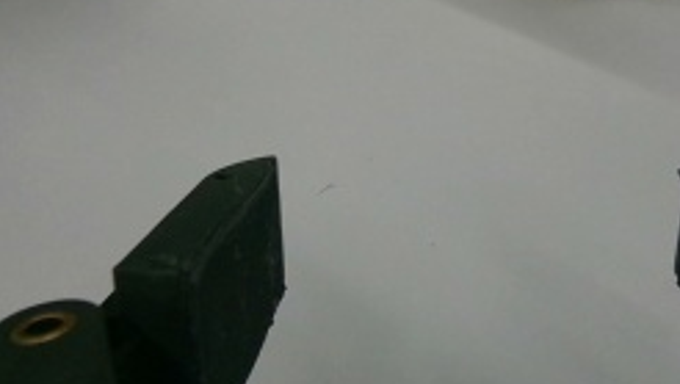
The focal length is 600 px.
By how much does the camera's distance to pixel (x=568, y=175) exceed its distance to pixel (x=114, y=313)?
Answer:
13.0 cm.
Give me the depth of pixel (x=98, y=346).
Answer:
6.5 cm.
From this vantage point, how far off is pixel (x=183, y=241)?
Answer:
7.5 cm.
